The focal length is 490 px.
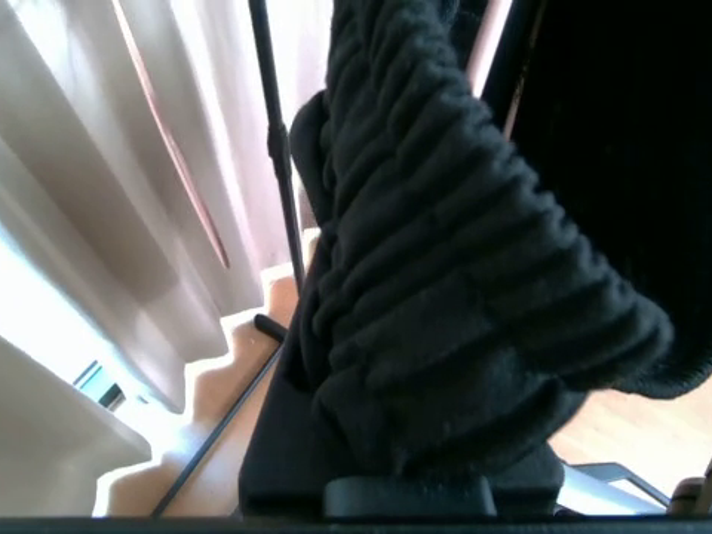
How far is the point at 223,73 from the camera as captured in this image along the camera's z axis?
0.917 m

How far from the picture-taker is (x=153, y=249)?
877 millimetres

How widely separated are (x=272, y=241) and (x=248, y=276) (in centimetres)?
15.9

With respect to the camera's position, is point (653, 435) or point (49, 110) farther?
point (653, 435)

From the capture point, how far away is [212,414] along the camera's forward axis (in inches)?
51.15

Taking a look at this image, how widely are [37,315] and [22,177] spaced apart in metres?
0.215

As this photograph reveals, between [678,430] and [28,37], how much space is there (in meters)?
1.580

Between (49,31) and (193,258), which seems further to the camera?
(193,258)

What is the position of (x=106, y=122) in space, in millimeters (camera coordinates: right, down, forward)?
(-369, -214, 702)

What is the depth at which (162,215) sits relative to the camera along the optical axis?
0.922 meters

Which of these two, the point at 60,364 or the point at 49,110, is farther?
the point at 60,364

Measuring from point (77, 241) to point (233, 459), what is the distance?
72.5 centimetres

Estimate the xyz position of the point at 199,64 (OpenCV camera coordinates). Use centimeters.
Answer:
(-24.9, -32.1, 76.1)

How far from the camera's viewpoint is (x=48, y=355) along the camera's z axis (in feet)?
2.546

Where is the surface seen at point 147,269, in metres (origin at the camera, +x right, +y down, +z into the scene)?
(-0.401, 0.004, 0.918)

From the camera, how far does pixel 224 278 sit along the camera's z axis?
1241 mm

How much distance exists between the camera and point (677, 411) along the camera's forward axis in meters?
1.317

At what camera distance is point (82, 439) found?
1008mm

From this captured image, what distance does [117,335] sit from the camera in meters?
0.873

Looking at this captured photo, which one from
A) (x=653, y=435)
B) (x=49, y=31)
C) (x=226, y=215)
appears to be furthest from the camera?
(x=653, y=435)

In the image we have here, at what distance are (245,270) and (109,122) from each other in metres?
0.592

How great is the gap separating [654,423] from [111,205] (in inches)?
54.72

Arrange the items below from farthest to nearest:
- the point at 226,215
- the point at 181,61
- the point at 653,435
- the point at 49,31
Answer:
the point at 653,435, the point at 226,215, the point at 181,61, the point at 49,31
